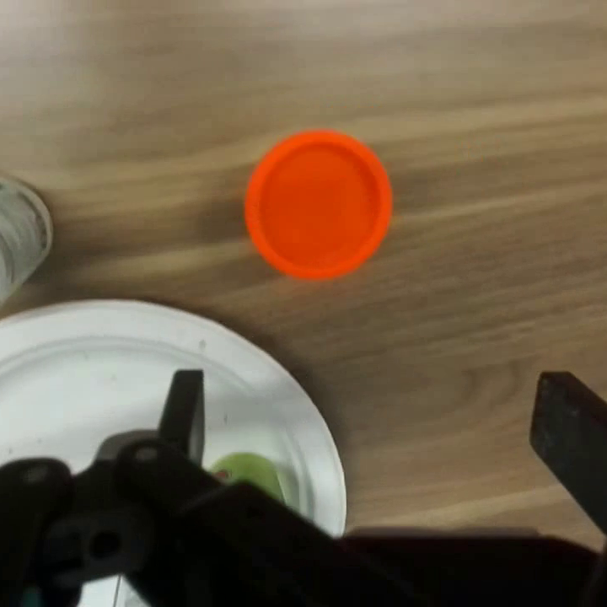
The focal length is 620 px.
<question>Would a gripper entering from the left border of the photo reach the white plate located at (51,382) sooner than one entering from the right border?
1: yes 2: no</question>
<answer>1: yes</answer>
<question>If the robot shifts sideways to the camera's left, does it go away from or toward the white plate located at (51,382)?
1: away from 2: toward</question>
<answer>2: toward</answer>
